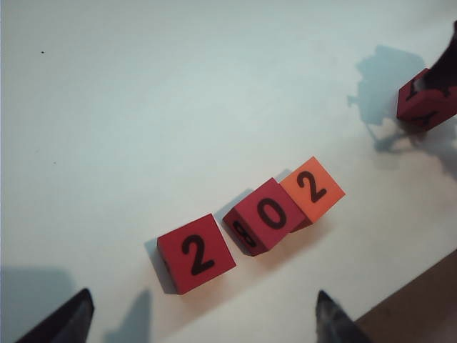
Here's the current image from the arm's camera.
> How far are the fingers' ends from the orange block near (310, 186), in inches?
Around 9.2 in to the orange block near (310, 186).
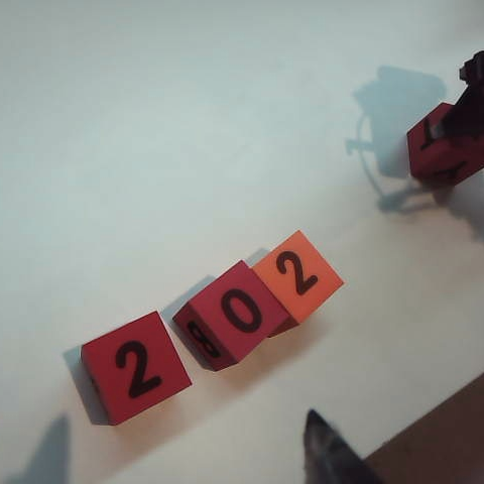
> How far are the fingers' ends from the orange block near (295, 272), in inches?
Around 9.3 in to the orange block near (295, 272).
